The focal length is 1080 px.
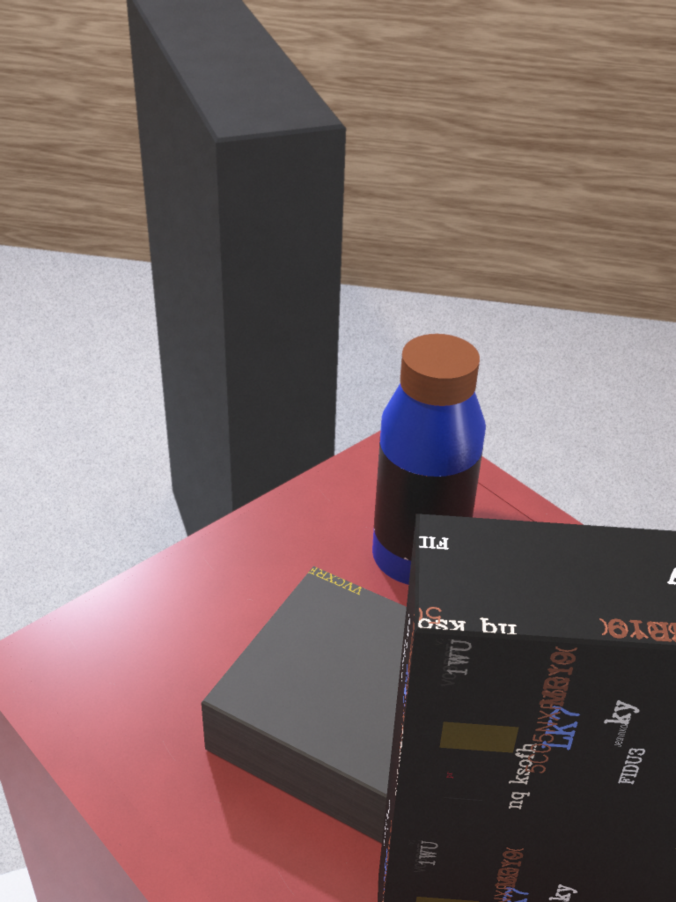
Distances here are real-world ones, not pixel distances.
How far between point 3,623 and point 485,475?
5.566ft

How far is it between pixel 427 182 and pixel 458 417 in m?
2.453

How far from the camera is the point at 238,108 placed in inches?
51.66

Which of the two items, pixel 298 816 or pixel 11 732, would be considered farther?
pixel 11 732

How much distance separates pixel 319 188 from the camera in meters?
1.327

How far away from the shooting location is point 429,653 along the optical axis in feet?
0.766

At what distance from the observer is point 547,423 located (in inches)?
100.51

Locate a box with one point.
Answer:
(317, 700)

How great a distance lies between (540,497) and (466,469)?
0.313ft

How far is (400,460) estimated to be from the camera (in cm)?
42.9

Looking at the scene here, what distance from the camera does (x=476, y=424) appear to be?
42.6 cm

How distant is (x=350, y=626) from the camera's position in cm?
41.2

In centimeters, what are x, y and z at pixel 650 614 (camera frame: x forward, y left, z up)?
(23.4, -6.8, -3.5)

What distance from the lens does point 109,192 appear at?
294.3 centimetres

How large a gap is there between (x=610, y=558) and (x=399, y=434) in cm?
18.4

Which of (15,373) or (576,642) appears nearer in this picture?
(576,642)

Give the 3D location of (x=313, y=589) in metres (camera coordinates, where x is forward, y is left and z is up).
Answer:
(0.426, 0.010, -0.055)
